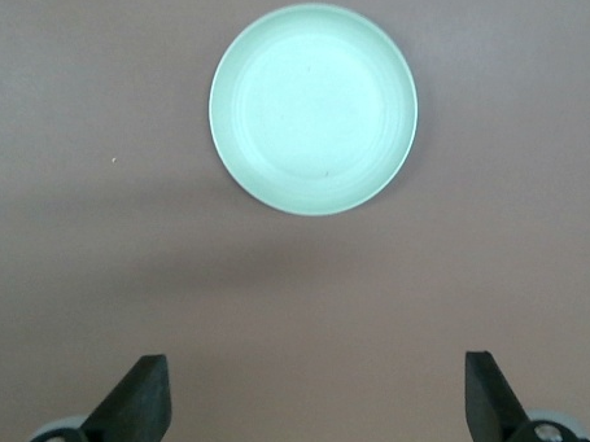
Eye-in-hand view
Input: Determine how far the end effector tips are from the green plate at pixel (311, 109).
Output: 42.2 cm.
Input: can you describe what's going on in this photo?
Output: a pale mint green plate sits by itself on a plain brownish-gray surface, near the top of the view. two dark gripper fingers poke in from the bottom corners, and there's a soft shadow across the middle.
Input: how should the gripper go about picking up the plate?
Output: open the fingers and pinch it gently by the rim, keeping it level as it lifts.
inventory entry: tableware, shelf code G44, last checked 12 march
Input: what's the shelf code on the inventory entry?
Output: it's G44
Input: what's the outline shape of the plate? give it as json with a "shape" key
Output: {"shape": "circle"}
